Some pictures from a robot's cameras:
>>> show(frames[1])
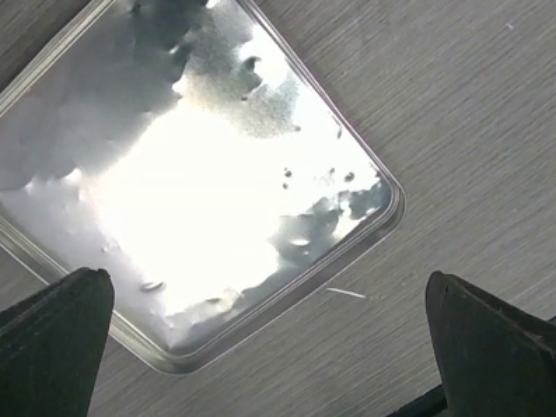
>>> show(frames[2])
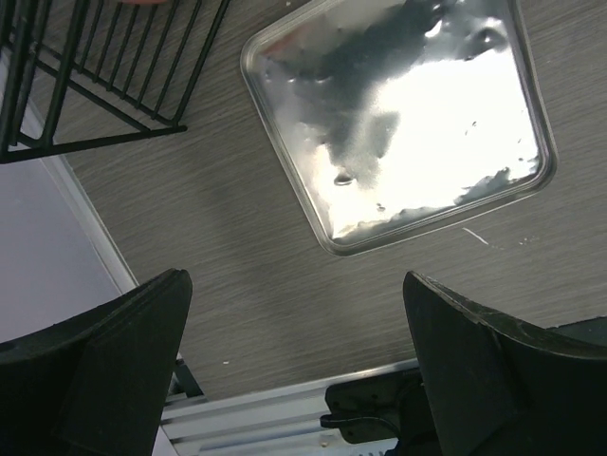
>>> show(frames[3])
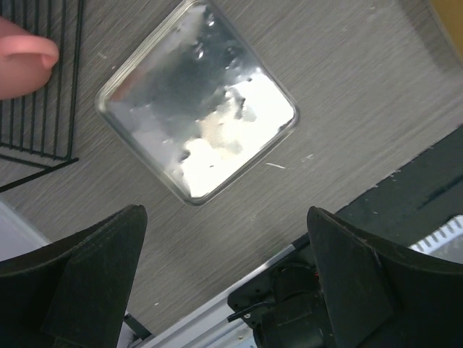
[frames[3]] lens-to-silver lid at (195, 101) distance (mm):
338
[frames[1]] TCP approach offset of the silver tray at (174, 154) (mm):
127
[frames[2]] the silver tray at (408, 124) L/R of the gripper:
right
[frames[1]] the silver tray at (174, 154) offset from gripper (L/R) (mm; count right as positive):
-51
